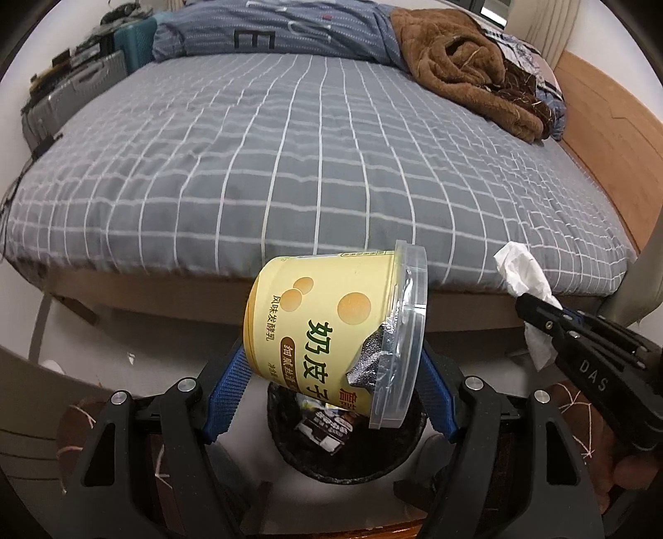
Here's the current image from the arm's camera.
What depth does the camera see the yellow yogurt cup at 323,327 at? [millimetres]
87
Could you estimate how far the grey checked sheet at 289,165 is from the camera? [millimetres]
256
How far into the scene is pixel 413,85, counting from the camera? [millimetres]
628
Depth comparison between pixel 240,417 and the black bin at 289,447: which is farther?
pixel 240,417
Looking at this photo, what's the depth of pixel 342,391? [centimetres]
8.6
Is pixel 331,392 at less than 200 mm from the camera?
yes
